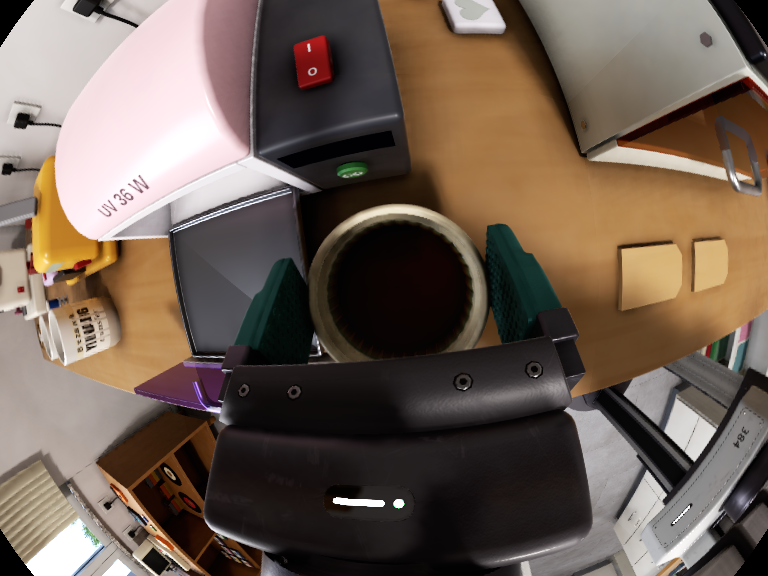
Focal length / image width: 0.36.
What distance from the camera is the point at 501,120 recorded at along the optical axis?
6.88 inches

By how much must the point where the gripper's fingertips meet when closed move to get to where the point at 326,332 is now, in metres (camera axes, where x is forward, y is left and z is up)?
(0.007, 0.034, -0.031)

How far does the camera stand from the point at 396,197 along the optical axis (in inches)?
7.76

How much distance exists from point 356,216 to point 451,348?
0.266ft

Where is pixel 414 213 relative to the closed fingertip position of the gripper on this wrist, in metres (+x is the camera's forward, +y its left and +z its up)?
(-0.012, -0.010, 0.025)

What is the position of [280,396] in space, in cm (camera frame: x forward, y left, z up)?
(6.6, 2.8, -2.9)

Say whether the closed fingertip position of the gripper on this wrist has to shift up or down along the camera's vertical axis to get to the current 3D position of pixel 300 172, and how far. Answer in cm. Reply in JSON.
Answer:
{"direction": "up", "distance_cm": 5.9}

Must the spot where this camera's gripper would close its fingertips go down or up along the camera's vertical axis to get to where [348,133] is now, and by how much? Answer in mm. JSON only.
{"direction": "up", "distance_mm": 58}

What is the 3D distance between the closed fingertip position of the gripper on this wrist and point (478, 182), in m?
0.112

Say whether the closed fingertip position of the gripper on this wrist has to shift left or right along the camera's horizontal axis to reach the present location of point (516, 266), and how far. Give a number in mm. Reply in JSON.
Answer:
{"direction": "right", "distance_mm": 43}

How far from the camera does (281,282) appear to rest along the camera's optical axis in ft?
0.372

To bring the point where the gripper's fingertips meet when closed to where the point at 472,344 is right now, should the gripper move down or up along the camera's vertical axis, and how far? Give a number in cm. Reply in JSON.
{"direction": "down", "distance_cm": 3.5}

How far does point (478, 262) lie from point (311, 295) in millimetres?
81

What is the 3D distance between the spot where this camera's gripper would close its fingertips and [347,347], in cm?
4.9

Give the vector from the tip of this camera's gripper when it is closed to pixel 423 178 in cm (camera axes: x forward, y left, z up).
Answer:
(6.1, -2.6, 7.4)

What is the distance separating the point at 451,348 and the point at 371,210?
79 mm

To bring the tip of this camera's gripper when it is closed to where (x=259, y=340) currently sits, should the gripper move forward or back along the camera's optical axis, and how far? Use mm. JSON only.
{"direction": "back", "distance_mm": 39}

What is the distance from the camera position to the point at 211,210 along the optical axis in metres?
0.205

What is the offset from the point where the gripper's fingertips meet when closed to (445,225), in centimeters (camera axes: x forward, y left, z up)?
(-1.3, -2.3, 1.9)

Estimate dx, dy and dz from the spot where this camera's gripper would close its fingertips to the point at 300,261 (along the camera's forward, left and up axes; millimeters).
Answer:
(65, 66, 11)
